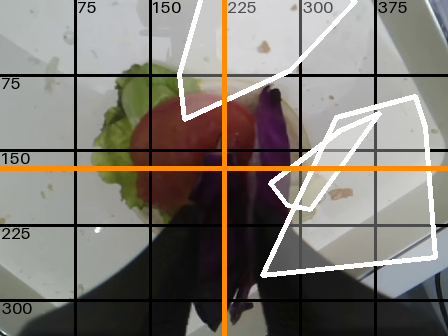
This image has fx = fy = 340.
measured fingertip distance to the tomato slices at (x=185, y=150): 0.036 m
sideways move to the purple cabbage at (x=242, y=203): 0.006 m to the right
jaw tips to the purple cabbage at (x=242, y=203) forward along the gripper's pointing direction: 0.012 m
